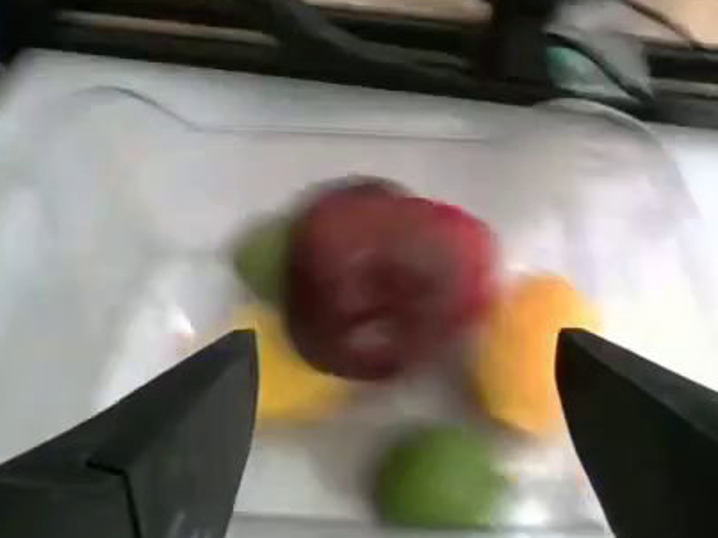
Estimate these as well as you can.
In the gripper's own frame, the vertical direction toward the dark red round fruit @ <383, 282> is down.
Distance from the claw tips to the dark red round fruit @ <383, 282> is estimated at 111 millimetres.
